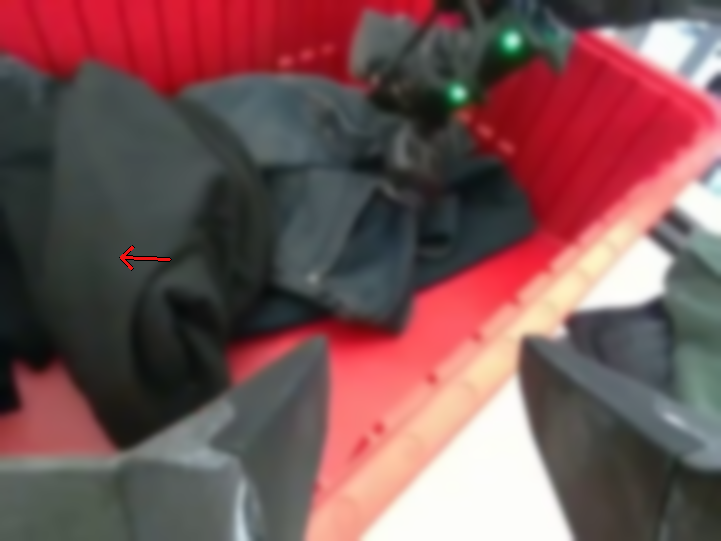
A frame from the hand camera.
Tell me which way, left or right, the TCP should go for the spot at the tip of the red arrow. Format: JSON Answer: {"estimate": "left"}
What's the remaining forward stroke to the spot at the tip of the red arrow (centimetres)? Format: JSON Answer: {"estimate_cm": 16.2}
